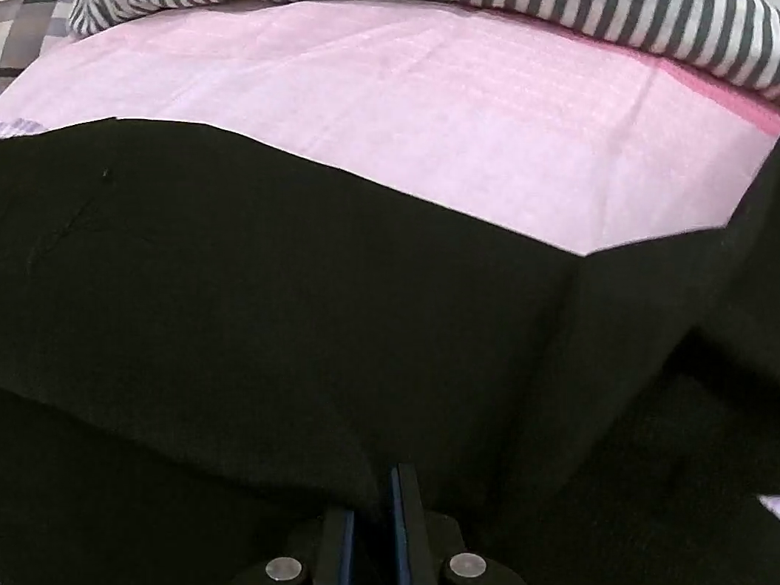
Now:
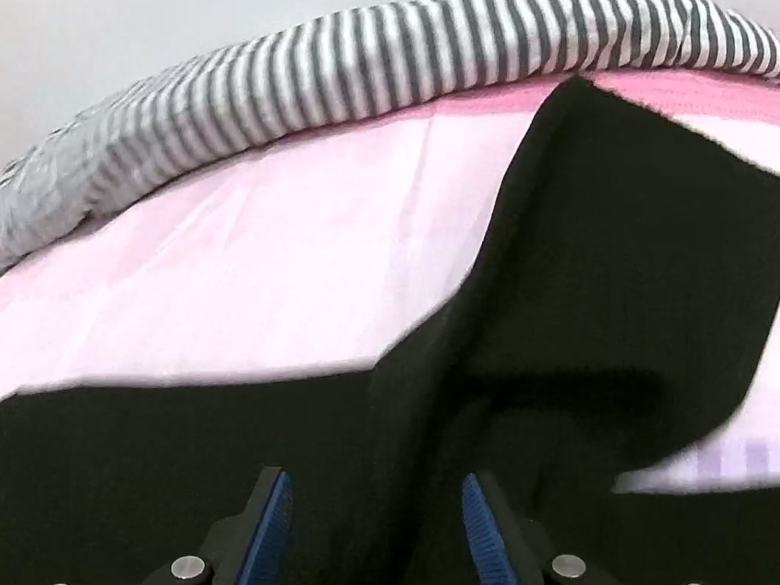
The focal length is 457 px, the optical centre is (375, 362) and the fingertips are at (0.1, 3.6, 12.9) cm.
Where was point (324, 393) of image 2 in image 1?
[518, 255]
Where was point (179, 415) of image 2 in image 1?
[332, 195]
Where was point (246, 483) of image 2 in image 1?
[400, 300]
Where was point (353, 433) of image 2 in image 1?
[535, 307]
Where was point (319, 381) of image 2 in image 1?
[519, 240]
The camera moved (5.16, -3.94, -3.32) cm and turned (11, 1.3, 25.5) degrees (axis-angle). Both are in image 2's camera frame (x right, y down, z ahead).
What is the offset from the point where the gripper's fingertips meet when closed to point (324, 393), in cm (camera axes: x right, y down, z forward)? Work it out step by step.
In image 1: (518, 255)
Lens distortion: small
With the camera's turn undone = (518, 255) rotated by (-11, -1.3, -25.5) degrees = (463, 296)
Disparity in x = 463 - 324 = 139 px
Pixels from centre = 463 - 375 = 88 px
Depth = (focal length · move right - pixels from centre · move ahead) / disparity = (457 · 5.16 - 88 · (-3.32)) / 139 = (2358.12 - (-292.16)) / 139 = 2650.28 / 139 = 19.1 cm
Right of the camera = (x - centre x) · depth / focal length = (324 - 375) · 19.1 / 457 = -2.1 cm
Down from the camera = (y - centre y) · depth / focal length = (393 - 362) · 19.1 / 457 = 1.3 cm
Offset = (right, down, depth) - fingertips = (-2.1, 1.3, 19.1) - (0.1, 3.6, 12.9) = (-2.2, -2.3, 6.2) cm
Would the fingertips close on that exact spot? no
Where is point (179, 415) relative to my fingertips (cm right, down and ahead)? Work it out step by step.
In image 1: (332, 195)
Lens distortion: too large to triangulate
Depth by eye ≈ 20.7 cm
Right of the camera ≈ -9.6 cm
Down from the camera ≈ 2.6 cm
Offset = (right, down, depth) - fingertips = (-9.6, 2.6, 20.7) - (0.1, 3.6, 12.9) = (-9.7, -1.0, 7.8) cm
Would the fingertips close on that exact spot? no
